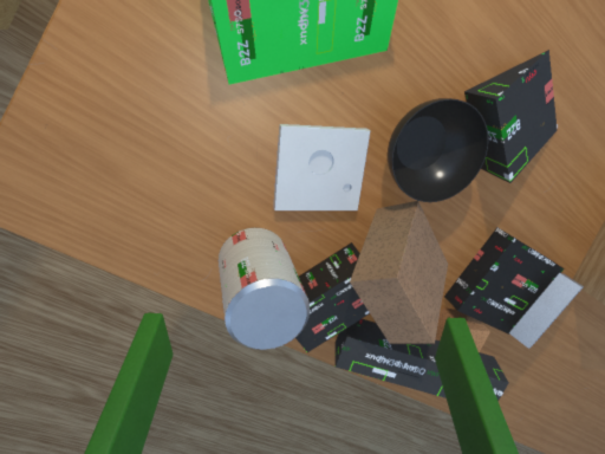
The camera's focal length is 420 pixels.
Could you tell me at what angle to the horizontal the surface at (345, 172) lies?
approx. 0 degrees
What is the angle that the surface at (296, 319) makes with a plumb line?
approx. 90 degrees
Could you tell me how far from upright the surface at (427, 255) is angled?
approx. 39 degrees
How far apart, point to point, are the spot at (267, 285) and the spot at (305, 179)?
approx. 127mm
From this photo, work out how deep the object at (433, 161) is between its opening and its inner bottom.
approx. 39mm
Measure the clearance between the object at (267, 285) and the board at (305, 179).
approx. 24mm
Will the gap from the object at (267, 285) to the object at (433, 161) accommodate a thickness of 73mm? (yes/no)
yes
